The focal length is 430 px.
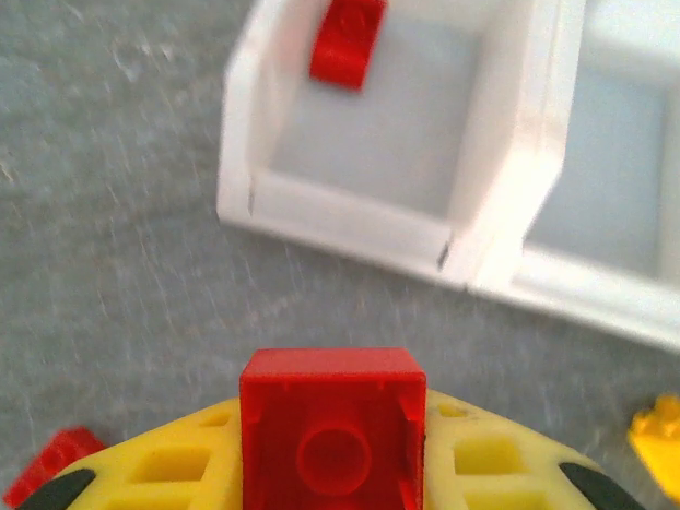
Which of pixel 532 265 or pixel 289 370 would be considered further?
pixel 532 265

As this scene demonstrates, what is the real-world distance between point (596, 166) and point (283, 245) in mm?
188

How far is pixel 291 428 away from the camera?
0.235ft

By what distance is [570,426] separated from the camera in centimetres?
21.4

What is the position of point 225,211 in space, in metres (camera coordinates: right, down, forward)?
(-0.052, -0.020, 0.194)

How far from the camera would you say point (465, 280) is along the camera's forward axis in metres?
0.195

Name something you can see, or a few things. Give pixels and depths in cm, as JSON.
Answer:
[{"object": "end bin", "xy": [350, 218], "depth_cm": 19.0}]

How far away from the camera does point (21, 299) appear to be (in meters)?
0.206

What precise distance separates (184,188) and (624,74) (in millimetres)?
276

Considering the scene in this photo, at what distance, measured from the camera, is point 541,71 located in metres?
0.174

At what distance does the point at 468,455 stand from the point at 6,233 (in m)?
0.244

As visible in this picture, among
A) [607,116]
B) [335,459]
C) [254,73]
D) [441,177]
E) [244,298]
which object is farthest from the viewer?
[607,116]

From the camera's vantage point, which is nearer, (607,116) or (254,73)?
(254,73)

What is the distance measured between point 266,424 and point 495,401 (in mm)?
174

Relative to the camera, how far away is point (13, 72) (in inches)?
9.42

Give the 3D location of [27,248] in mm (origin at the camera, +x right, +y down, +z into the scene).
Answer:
(-158, -3, 213)

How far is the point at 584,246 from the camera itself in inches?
9.40

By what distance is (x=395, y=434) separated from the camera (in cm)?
7.2
